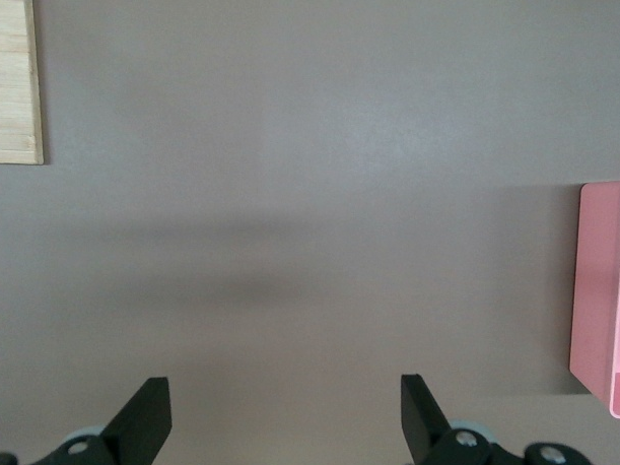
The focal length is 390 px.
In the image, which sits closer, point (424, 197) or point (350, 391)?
point (424, 197)

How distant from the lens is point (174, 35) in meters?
0.556

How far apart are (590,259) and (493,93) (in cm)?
27.6

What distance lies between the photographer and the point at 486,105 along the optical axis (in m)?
0.559

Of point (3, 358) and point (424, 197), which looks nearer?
point (424, 197)

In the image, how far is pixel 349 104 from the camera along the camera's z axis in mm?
564

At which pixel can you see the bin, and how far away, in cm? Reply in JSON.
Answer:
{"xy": [604, 296], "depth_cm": 52.9}

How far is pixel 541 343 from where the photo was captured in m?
0.612

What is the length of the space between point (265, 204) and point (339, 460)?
44.5 cm

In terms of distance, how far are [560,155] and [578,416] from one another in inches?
16.69

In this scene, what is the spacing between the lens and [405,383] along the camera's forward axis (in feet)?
0.453

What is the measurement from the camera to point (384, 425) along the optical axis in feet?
2.099

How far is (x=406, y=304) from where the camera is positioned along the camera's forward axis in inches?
23.91

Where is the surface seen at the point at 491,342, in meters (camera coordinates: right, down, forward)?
(0.287, 0.174, 0.613)

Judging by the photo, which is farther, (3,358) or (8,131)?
(3,358)

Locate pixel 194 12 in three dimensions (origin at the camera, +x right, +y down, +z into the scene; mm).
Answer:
(-162, -308, 550)

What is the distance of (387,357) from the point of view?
62.1 cm

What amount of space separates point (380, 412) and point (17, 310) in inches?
23.88
